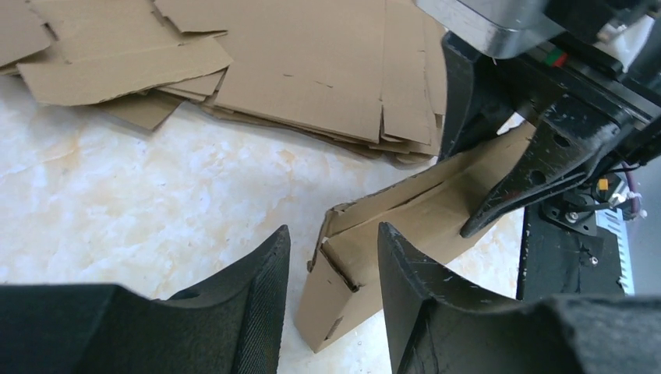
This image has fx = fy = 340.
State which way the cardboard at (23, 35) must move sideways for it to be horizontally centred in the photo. right
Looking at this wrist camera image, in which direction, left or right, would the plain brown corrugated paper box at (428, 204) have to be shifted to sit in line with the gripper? left
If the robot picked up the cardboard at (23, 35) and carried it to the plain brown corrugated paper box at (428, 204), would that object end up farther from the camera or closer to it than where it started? closer
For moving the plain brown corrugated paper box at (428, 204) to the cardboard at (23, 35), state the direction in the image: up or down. up
